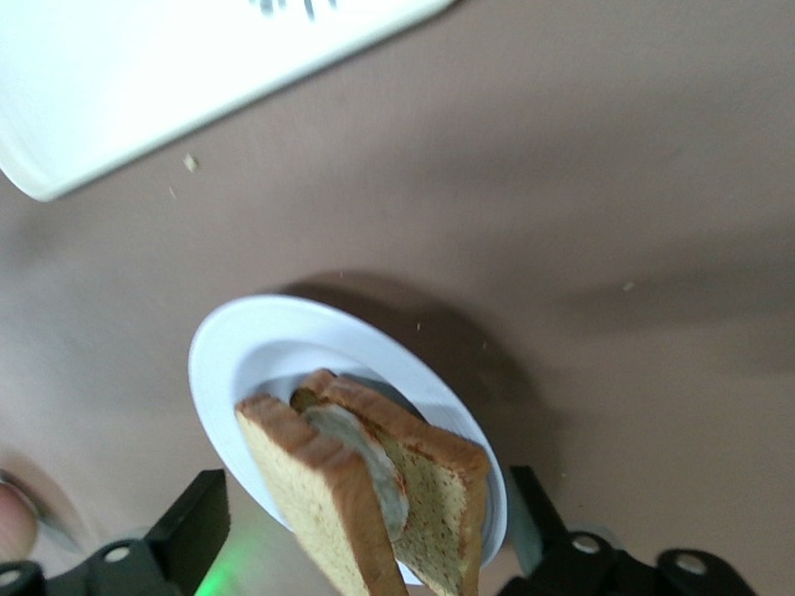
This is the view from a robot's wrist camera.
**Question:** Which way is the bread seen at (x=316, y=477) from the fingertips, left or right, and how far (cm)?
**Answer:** Left: 2.4 cm.

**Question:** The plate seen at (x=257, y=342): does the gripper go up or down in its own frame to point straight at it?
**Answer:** Up.

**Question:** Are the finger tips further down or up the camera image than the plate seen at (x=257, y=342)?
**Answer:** Down.

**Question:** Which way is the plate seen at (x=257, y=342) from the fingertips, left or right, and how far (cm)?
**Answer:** Left: 7.0 cm.

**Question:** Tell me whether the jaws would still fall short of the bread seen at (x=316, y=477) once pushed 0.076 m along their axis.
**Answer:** No.

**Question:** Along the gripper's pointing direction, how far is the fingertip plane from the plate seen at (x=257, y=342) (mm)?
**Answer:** ~117 mm.

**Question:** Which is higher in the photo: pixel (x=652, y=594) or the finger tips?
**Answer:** The finger tips.

